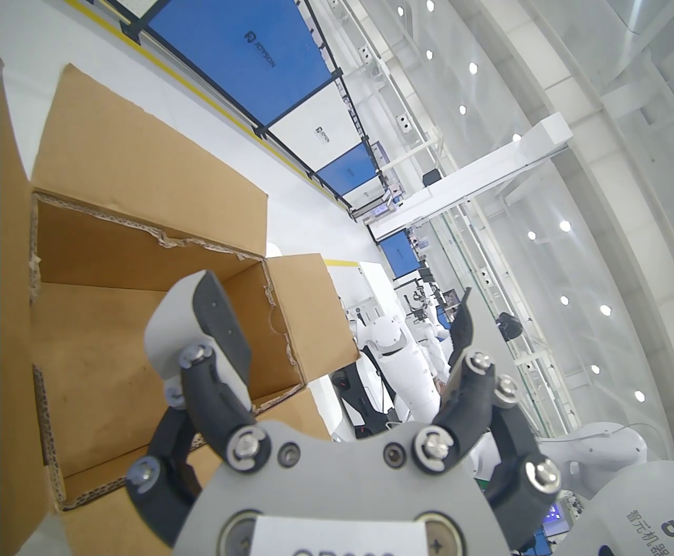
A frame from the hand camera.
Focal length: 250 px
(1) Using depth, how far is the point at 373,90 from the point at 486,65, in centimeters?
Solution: It's about 319.2 cm.
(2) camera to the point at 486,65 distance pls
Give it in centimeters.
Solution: 641.2 cm or so.
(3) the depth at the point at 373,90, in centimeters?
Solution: Roughly 756.6 cm.
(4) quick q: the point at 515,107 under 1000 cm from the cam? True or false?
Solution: True.
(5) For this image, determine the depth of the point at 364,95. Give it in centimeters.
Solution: Its depth is about 760.0 cm.
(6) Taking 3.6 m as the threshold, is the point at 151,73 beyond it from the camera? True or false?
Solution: False.
